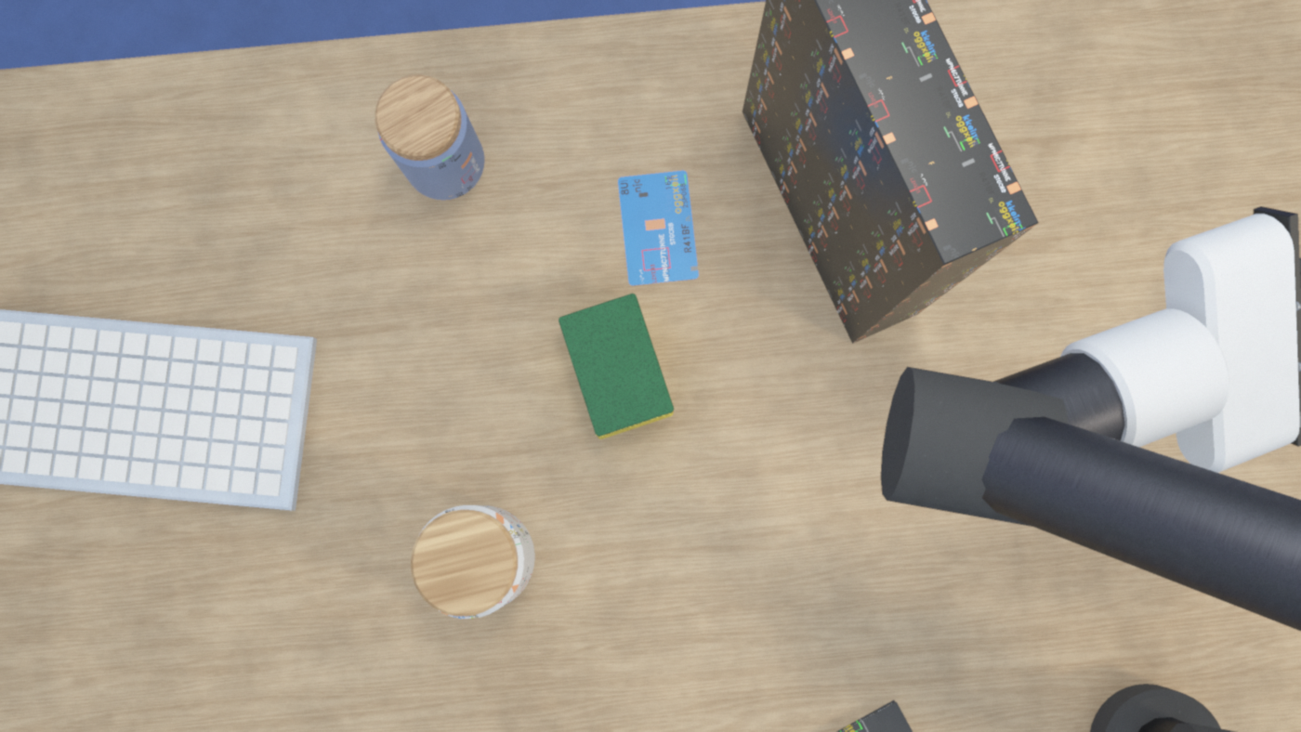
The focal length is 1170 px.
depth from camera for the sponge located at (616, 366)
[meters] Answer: about 0.852 m
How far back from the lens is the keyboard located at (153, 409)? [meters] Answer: about 0.874 m
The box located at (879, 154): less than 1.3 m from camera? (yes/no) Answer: yes
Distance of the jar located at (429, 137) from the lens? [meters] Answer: about 0.798 m
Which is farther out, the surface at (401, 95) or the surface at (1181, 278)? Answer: the surface at (401, 95)
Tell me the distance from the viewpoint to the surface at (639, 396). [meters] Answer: about 0.849 m
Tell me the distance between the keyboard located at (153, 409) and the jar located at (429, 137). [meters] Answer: about 0.300 m
